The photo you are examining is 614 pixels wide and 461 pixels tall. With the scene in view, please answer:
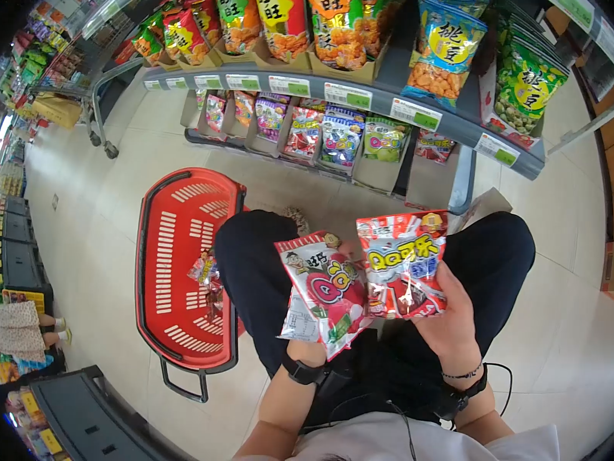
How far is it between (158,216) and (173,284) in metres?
0.206

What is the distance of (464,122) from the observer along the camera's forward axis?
279mm

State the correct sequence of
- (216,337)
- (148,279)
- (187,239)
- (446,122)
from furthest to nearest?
1. (187,239)
2. (216,337)
3. (148,279)
4. (446,122)

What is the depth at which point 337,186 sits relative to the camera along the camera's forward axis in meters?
0.797

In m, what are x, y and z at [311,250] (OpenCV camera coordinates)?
(0.005, 0.024, 0.282)

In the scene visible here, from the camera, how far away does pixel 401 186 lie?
0.555 metres

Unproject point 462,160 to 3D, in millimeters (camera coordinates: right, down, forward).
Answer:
(431, -195, 533)

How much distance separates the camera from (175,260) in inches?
24.78

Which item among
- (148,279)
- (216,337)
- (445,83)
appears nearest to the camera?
(445,83)

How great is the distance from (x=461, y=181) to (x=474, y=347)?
48.1cm

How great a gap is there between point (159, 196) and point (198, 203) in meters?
0.141

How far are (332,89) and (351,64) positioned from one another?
0.067 meters

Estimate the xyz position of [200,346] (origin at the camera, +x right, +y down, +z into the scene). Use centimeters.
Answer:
(-28.1, 30.1, 52.0)

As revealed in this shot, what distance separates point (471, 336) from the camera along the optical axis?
20.8 cm

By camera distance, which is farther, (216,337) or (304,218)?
(304,218)

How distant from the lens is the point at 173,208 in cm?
61.1

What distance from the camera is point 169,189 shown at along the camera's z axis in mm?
569

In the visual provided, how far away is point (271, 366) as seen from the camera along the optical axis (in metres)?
0.368

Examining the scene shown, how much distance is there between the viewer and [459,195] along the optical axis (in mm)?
532

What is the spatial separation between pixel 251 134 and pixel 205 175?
228mm

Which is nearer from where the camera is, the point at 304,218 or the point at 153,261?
the point at 153,261

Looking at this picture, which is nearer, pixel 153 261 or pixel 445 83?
pixel 445 83

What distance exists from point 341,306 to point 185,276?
585 millimetres
